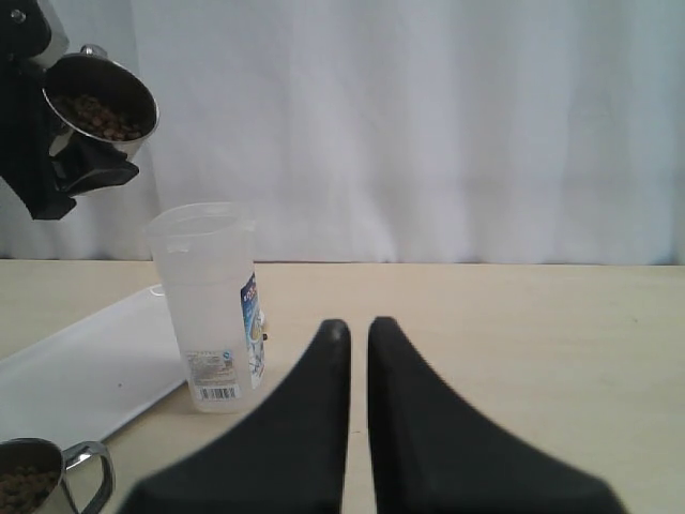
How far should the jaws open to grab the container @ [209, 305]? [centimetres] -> Approx. 6.8 cm
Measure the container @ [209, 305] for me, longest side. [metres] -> Approx. 0.176 m
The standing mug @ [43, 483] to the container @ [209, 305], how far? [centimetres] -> Approx. 14.9 cm
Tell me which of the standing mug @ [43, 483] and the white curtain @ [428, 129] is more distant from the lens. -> The white curtain
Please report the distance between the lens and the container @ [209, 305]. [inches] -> Approx. 15.9 in
